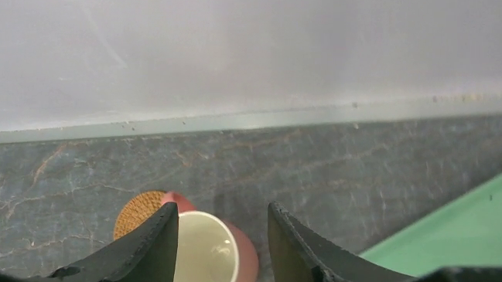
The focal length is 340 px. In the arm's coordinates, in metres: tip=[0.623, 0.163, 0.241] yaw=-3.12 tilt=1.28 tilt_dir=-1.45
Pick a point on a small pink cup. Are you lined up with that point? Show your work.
Small pink cup: pixel (215, 275)
Spot straight below the gripper: (293, 260)
Gap right in the image ≈ -0.083 m
Gap up in the image ≈ -0.012 m
Image right, in the arm's axes = (cos(yaw), sin(yaw)) = (cos(-3.12), sin(-3.12)) = (-1.000, -0.022)
Image up, in the arm's axes = (-sin(yaw), cos(yaw)) = (0.022, -1.000)
Move = gap right × image right + gap up × image up = -0.083 × (-1.000, -0.022) + (-0.012) × (0.022, -1.000) = (0.083, 0.014) m
New position = tip + move = (0.623, 0.163) + (0.083, 0.014) = (0.706, 0.177) m
Distance to move = √(0.083² + 0.014²) = 0.084 m
Lined up (within 0.02 m)? 0.084 ≥ 0.02, so no
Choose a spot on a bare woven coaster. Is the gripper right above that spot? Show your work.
Bare woven coaster: pixel (142, 205)
Spot straight below the gripper: (293, 260)
Gap right in the image ≈ -0.180 m
Gap up in the image ≈ 0.072 m
Image right, in the arm's axes = (cos(yaw), sin(yaw)) = (cos(-3.12), sin(-3.12)) = (-1.000, -0.022)
Image up, in the arm's axes = (-sin(yaw), cos(yaw)) = (0.022, -1.000)
Move = gap right × image right + gap up × image up = -0.180 × (-1.000, -0.022) + 0.072 × (0.022, -1.000) = (0.182, -0.068) m
New position = tip + move = (0.623, 0.163) + (0.182, -0.068) = (0.805, 0.095) m
Distance to move = √(0.182² + (-0.068)²) = 0.194 m
Lined up (within 0.02 m)? 0.194 ≥ 0.02, so no
